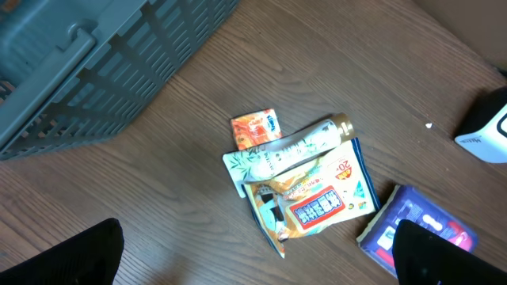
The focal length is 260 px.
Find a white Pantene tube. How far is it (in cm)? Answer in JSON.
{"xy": [256, 163], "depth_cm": 41.1}
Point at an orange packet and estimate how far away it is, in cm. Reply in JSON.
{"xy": [256, 127], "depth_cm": 41.6}
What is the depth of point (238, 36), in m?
0.45
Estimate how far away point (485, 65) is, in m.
0.49
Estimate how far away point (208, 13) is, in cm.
33.6
